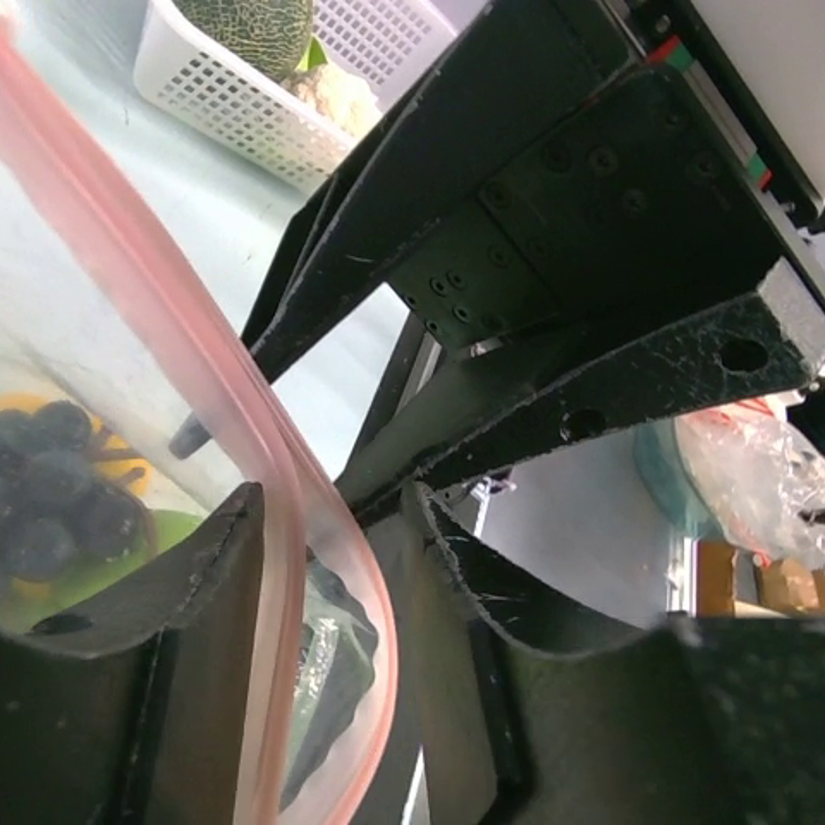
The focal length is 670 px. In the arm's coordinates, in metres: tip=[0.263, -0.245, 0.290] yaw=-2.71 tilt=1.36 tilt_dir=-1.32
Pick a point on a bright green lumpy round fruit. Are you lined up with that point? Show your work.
Bright green lumpy round fruit: at (267, 33)
Going straight down, the gripper lands at: (305, 506)
Gap right in the picture ≈ 0.079 m, after correcting for the viewing angle (in raw pixels, the point is left of the landing spot)
Gap up in the picture ≈ 0.392 m
Picture right, in the arm's axes = (cos(yaw), sin(yaw)) = (cos(-2.71), sin(-2.71)) = (-0.908, -0.418)
Picture up, in the arm's axes = (-sin(yaw), cos(yaw)) = (0.418, -0.908)
Move = gap right × picture right + gap up × picture up = 0.079 × (-0.908, -0.418) + 0.392 × (0.418, -0.908) = (0.092, -0.389) m
New position = tip + move = (0.263, -0.245) + (0.092, -0.389) = (0.355, -0.634) m
Distance to move = √(0.092² + (-0.389)²) = 0.400 m
Lined up (within 0.02 m)? 0.400 ≥ 0.02, so no
